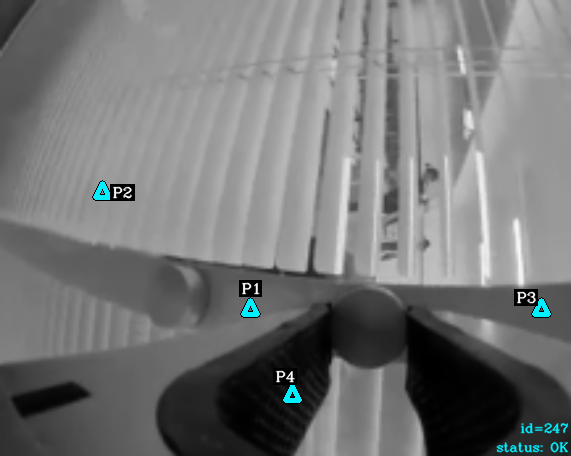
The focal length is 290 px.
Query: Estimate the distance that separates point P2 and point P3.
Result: 0.291 m
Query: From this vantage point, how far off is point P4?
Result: 0.096 m
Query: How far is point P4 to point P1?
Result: 0.055 m
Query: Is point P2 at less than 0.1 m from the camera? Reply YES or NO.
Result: NO
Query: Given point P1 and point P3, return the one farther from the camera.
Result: Point P1
